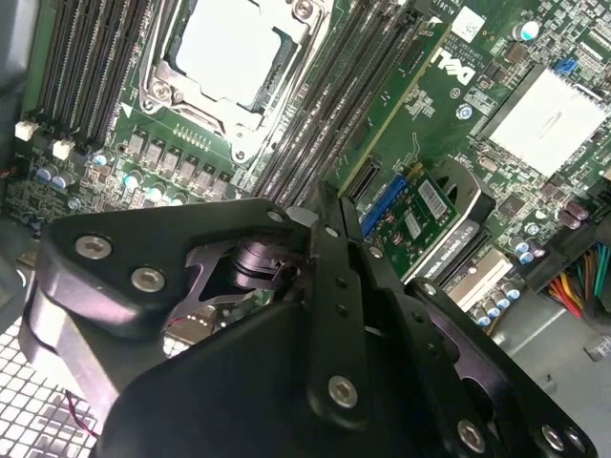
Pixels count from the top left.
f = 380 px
camera depth of the spot at pixel (159, 254) (meters) = 0.080
viewer distance to the spot at pixel (135, 138) (meters) = 0.208
the spot at pixel (311, 154) range from camera (meters) = 0.214
the spot at pixel (91, 84) camera depth (meters) = 0.199
distance camera to the spot at pixel (76, 250) (meters) = 0.070
